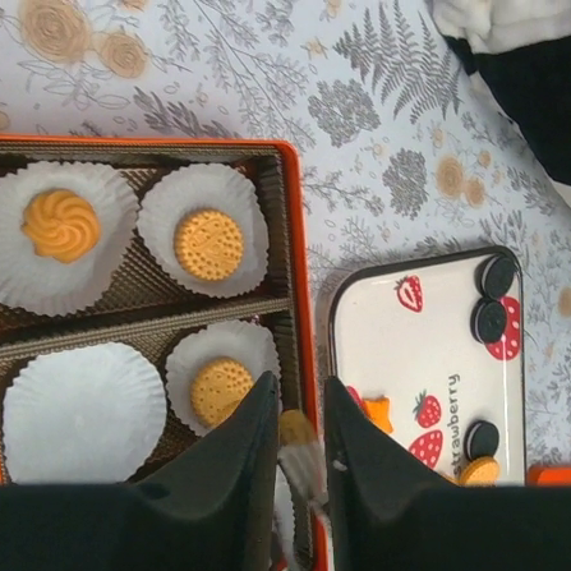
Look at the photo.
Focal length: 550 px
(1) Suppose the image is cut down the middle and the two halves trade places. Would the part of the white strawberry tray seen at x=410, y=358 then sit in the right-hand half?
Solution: no
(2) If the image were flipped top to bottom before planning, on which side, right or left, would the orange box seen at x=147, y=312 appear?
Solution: left
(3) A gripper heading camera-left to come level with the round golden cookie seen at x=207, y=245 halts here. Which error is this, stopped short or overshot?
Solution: stopped short
